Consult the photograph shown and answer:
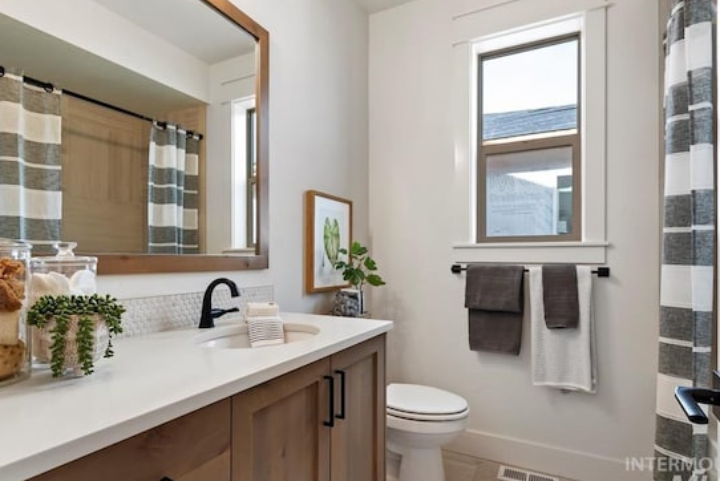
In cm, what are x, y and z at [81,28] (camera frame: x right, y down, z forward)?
(-74, -56, 108)

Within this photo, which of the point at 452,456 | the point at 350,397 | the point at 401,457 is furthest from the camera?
the point at 452,456

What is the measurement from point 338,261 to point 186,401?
1.53 m

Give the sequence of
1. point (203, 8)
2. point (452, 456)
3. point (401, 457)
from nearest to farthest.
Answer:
point (203, 8), point (401, 457), point (452, 456)

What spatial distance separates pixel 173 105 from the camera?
4.32 ft

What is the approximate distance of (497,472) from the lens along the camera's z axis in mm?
2001

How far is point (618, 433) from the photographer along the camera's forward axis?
73.3 inches

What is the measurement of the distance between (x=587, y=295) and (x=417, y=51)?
1.70 m

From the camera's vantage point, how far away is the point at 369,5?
251cm

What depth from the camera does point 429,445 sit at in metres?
1.71

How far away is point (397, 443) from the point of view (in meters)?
1.75

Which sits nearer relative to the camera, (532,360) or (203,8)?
(203,8)

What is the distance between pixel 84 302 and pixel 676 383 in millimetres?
1973

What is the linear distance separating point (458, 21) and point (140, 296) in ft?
7.18

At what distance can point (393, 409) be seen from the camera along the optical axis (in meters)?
1.73

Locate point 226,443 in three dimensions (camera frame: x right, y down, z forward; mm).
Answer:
(-255, 389, 741)

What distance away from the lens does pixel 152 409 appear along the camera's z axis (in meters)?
0.59

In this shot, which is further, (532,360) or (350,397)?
(532,360)

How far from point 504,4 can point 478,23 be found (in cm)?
15

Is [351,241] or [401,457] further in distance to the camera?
[351,241]

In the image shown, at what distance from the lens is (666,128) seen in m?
1.65

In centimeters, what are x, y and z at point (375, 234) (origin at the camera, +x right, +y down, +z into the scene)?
(10, -3, 252)

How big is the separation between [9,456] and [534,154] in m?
2.36
